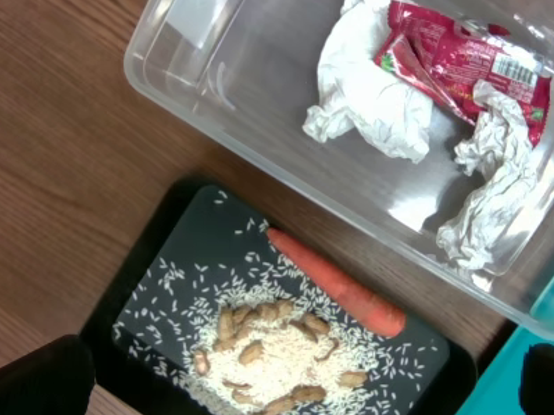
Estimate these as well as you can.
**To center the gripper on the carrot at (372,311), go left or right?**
right

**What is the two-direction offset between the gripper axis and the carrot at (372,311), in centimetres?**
right: 4.9 centimetres, down: 15.4 centimetres

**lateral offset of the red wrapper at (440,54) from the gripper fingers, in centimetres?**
right: 9.1 centimetres

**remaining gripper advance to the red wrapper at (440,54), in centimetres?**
25.2 centimetres

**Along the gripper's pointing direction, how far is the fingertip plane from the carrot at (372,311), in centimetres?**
20.1 centimetres

